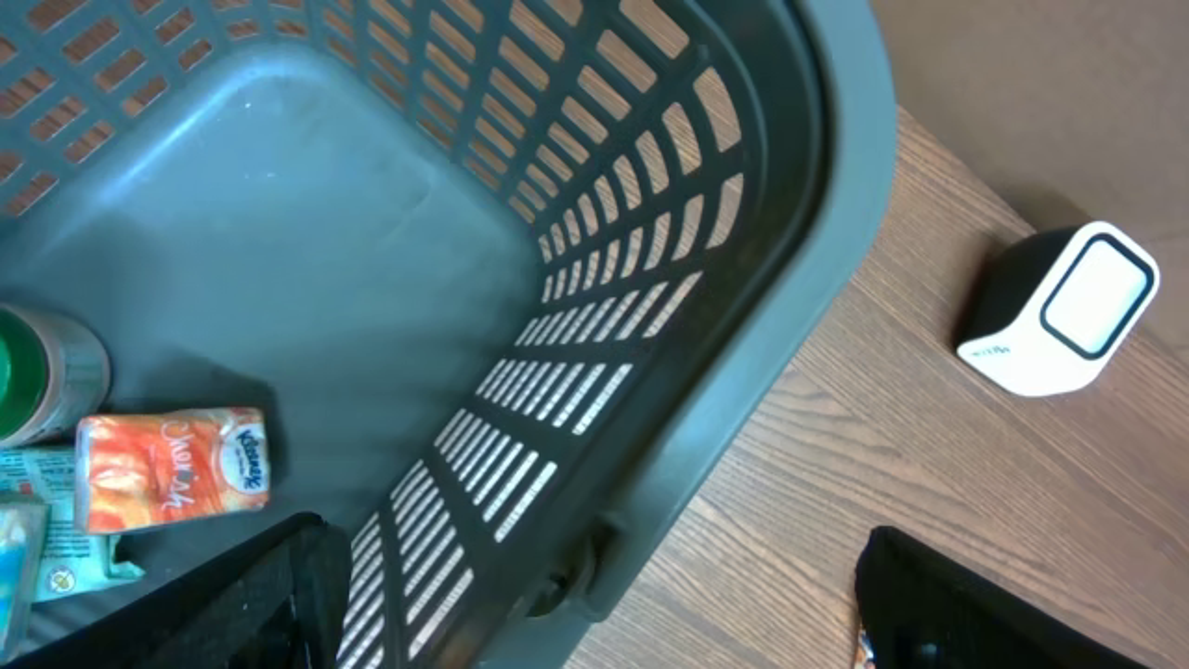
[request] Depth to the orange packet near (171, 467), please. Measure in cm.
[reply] 28.3 centimetres
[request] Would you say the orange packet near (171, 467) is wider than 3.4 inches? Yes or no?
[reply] no
